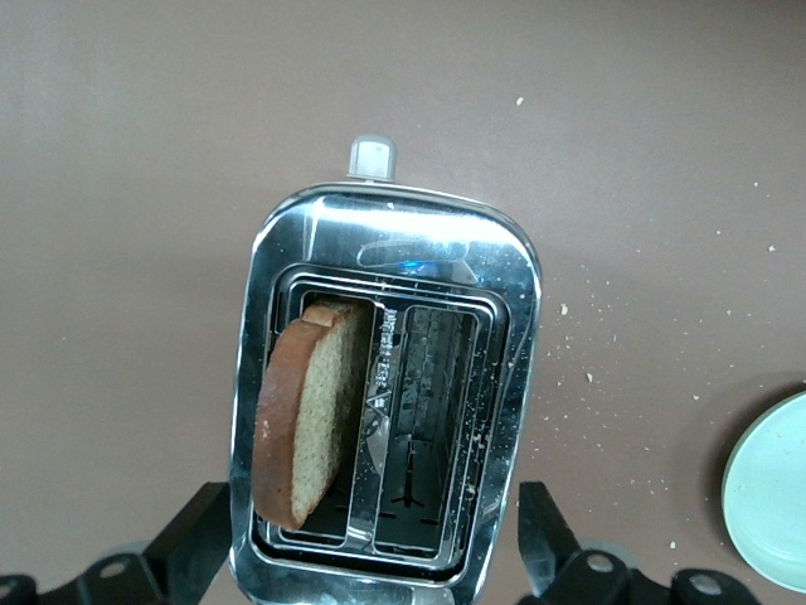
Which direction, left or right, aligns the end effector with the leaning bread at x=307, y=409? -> left
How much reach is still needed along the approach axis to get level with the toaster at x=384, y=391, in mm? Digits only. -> 86
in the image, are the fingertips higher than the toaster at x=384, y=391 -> no
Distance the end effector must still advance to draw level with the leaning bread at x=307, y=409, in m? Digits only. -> 0.055
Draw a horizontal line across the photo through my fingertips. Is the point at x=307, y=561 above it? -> no
